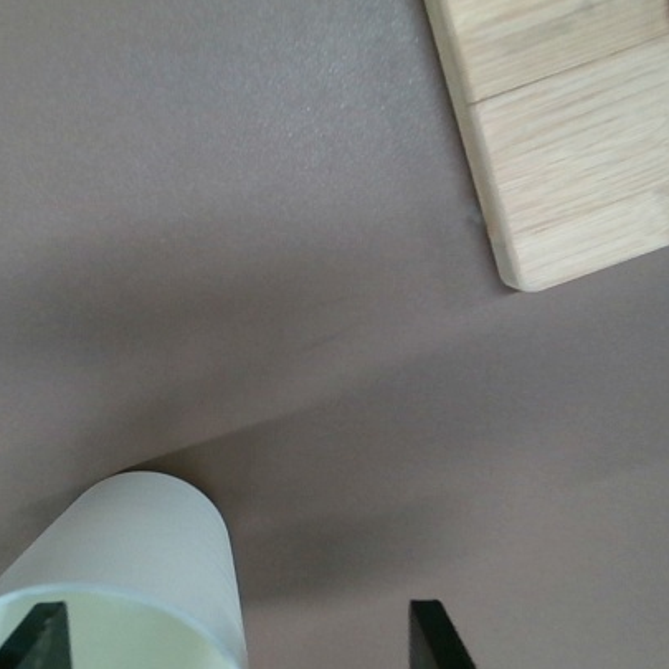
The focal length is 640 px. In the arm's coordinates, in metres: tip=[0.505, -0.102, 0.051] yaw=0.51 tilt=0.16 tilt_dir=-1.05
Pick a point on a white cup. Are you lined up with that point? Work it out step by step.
White cup: at (136, 557)
Going straight down, the gripper lands at: (235, 615)
Gap right in the picture ≈ -0.022 m
Gap up in the picture ≈ 0.023 m
Picture right, in the arm's axes = (cos(yaw), sin(yaw)) = (cos(0.51), sin(0.51)) = (0.873, 0.488)
Picture up, in the arm's axes = (-sin(yaw), cos(yaw)) = (-0.488, 0.873)
Move = gap right · picture right + gap up · picture up = -0.022 · (0.873, 0.488) + 0.023 · (-0.488, 0.873) = (-0.030, 0.009) m
Goal = tip + move = (0.505, -0.102) + (-0.030, 0.009) = (0.475, -0.093) m
Distance to move = √((-0.030)² + 0.009²) = 0.031 m
Lined up (within 0.02 m)? 0.031 ≥ 0.02, so no
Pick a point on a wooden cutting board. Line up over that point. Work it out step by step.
Wooden cutting board: at (625, 136)
Going straight down, the gripper lands at: (235, 615)
Gap right in the picture ≈ 0.107 m
Gap up in the picture ≈ 0.119 m
Picture right, in the arm's axes = (cos(yaw), sin(yaw)) = (cos(0.51), sin(0.51)) = (0.873, 0.488)
Picture up, in the arm's axes = (-sin(yaw), cos(yaw)) = (-0.488, 0.873)
Move = gap right · picture right + gap up · picture up = 0.107 · (0.873, 0.488) + 0.119 · (-0.488, 0.873) = (0.035, 0.156) m
Goal = tip + move = (0.505, -0.102) + (0.035, 0.156) = (0.540, 0.054) m
Distance to move = √(0.035² + 0.156²) = 0.160 m
Lined up already (within 0.02 m)? 0.160 ≥ 0.02, so no
